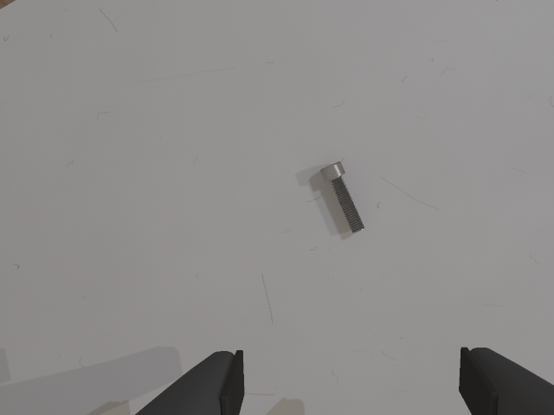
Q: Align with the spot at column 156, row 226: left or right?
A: left
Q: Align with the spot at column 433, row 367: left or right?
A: right
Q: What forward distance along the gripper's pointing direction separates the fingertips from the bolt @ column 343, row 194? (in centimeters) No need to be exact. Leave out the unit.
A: 7
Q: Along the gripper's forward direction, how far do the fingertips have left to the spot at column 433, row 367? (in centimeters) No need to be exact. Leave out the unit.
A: 7
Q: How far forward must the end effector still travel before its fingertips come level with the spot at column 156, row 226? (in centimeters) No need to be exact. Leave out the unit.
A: 7
